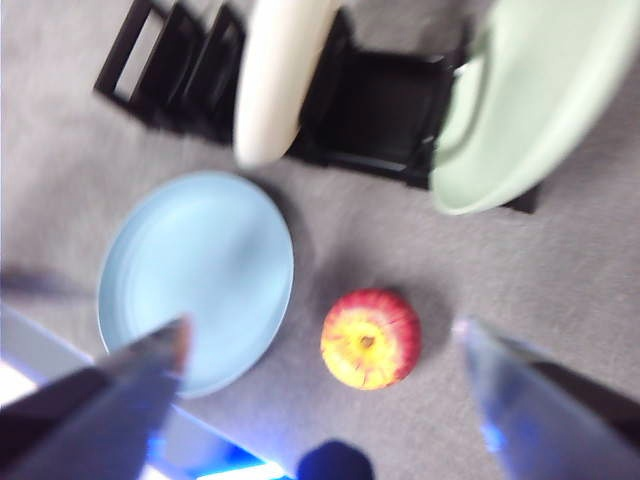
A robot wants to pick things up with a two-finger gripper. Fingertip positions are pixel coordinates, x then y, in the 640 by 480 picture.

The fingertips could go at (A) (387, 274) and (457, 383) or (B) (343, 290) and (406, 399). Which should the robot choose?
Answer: B

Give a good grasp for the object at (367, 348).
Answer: [[358, 402], [384, 279]]

